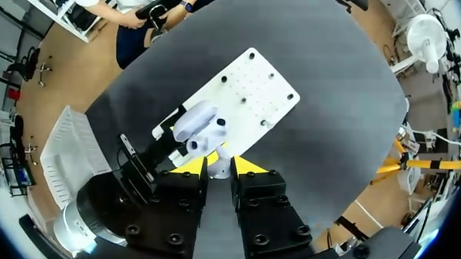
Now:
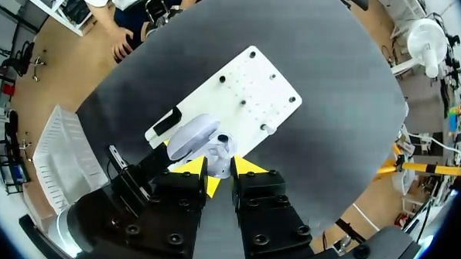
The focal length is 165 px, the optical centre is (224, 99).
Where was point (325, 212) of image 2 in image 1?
[325, 210]
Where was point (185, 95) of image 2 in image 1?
[189, 94]
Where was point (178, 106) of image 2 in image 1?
[183, 104]
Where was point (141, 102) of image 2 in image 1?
[148, 102]
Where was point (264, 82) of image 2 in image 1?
[263, 81]
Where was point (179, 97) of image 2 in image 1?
[184, 97]
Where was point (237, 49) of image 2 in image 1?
[237, 51]
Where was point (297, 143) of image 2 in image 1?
[296, 139]
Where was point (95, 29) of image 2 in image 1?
[101, 36]
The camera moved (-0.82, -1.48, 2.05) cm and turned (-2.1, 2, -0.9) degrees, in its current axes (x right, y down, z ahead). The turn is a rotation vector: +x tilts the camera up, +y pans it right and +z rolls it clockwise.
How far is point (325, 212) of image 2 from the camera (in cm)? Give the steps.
In image 1: (325, 210)
Lens distortion: too large to triangulate
Estimated depth ≈ 27.4 cm
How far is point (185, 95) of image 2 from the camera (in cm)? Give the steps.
In image 1: (189, 94)
Lens distortion: small
Corrected for the turn = (189, 94) rotated by (2.1, -2, 0.9) degrees = (183, 87)
Disparity in y = 87 − 95 = -8 px, too small to triangulate
Estimated depth ≈ 32.6 cm
